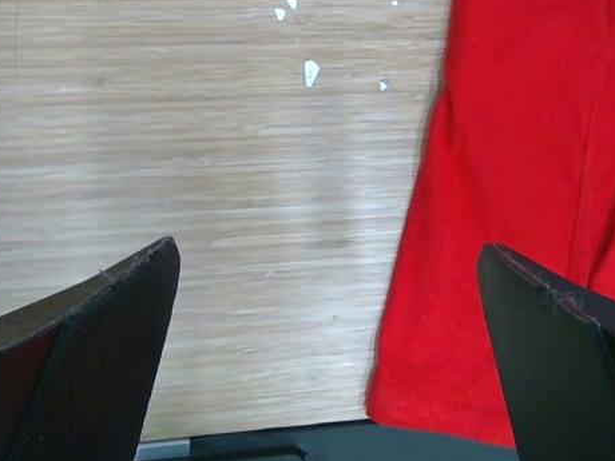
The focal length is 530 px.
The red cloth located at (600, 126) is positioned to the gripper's right.
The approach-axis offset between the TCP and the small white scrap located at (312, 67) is 7.4in.
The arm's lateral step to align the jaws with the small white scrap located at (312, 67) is 0.6in left.
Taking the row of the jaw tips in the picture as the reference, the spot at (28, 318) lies below it.
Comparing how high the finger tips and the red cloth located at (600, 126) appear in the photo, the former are lower.
